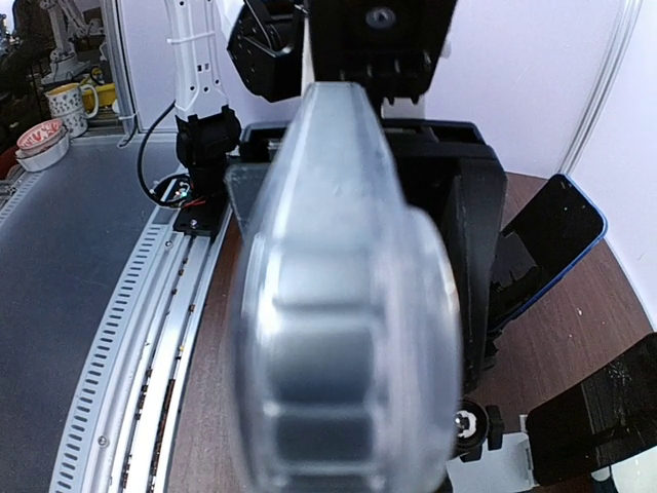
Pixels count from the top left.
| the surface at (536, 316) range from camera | 41.9 centimeters |
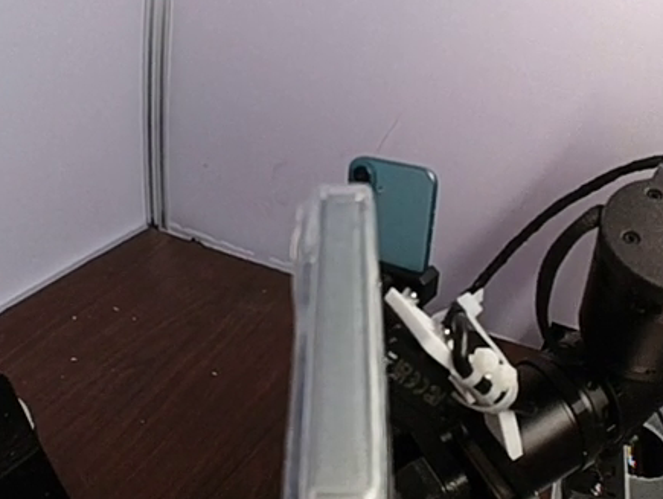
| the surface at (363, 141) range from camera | 72.4 centimeters |
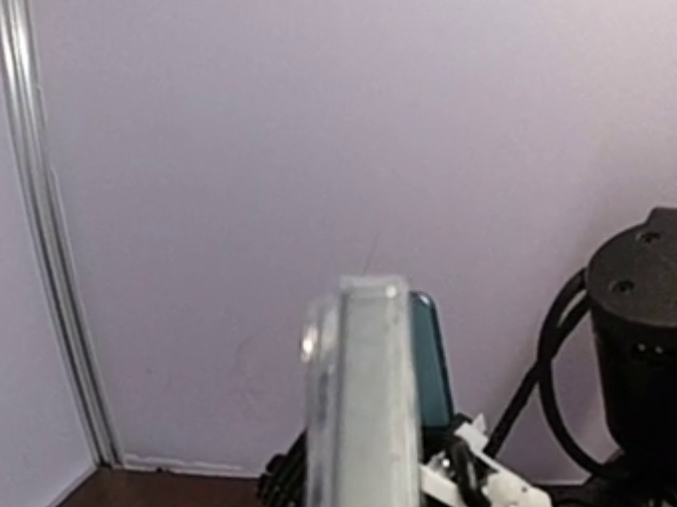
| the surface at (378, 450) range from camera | 6.3 centimeters |
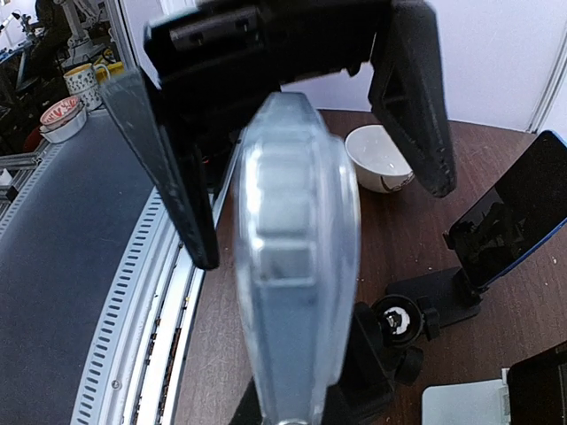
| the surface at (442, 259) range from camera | 36.2 centimeters |
